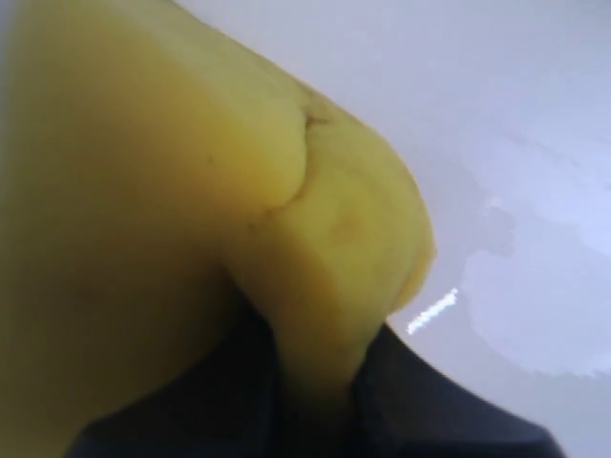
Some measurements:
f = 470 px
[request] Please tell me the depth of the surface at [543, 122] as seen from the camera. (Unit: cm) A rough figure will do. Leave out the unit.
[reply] 13
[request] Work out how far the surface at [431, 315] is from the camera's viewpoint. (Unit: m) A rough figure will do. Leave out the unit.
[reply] 0.15
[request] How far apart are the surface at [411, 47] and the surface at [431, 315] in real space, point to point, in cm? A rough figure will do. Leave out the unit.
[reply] 8
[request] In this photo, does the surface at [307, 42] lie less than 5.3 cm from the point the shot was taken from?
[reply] no
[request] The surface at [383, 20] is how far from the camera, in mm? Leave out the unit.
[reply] 128
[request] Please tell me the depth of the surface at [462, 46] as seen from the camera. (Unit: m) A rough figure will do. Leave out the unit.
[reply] 0.13
